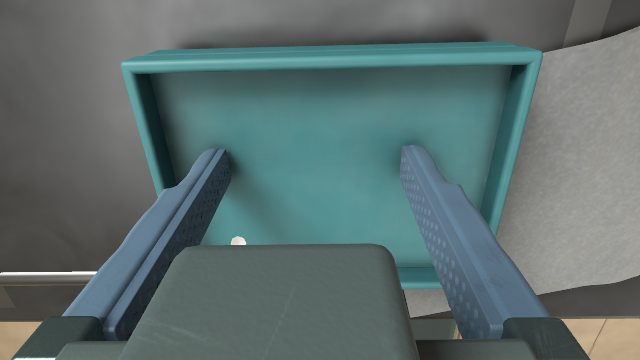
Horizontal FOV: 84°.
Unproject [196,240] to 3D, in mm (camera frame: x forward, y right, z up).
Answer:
(126, -44, -21)

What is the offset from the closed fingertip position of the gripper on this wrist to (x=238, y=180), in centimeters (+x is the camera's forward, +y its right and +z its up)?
(0.5, -3.7, -0.8)

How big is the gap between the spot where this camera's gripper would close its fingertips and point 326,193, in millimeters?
18

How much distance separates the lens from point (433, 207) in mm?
117

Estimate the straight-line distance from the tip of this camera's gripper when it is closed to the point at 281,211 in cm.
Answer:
3.3

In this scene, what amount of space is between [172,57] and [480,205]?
15.6cm

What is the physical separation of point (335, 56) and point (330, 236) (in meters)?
0.10

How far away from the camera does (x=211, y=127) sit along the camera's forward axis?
16.1 centimetres

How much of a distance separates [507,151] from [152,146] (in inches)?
5.94

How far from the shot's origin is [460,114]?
15.6 cm

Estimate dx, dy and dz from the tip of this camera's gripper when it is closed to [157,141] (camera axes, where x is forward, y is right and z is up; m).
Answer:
(-0.014, -0.068, 0.009)

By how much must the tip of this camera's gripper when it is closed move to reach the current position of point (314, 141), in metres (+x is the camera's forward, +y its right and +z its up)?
(-0.005, 0.000, 0.010)

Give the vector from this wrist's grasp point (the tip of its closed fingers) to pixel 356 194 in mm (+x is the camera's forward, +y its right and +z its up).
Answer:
(8, 21, -15)

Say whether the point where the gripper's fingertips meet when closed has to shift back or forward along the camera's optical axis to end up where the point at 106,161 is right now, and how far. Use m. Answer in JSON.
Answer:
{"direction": "forward", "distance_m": 0.034}

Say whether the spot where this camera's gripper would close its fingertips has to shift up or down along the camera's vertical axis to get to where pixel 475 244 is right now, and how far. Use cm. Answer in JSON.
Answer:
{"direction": "down", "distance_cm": 2.6}

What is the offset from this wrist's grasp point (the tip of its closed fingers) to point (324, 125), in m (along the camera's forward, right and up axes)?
(-0.009, 0.005, 0.017)

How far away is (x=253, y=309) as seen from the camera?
0.132 feet

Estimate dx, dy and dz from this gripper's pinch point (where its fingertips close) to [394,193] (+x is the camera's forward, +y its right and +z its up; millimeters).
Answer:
(8, 40, -15)

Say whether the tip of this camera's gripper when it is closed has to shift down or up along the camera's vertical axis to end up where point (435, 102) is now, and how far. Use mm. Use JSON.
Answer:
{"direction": "up", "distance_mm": 26}

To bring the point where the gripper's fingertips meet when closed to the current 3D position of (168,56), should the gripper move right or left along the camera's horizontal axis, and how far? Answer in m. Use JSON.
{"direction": "left", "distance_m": 0.058}
